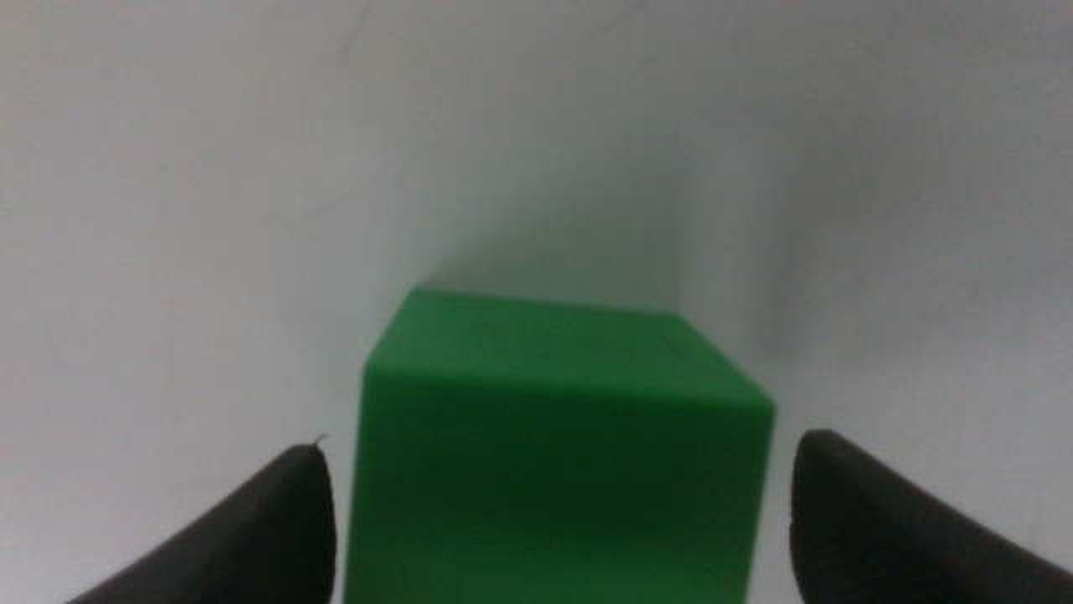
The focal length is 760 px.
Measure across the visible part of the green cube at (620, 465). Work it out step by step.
Physical size ≈ 5.9 cm
Opposite edges: (357, 443), (763, 478)
Size in pixels = √((763 − 357)² + (478 − 443)²) = 408 px
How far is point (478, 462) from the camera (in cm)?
9.9
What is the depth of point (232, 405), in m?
0.144
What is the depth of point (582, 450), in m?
0.100
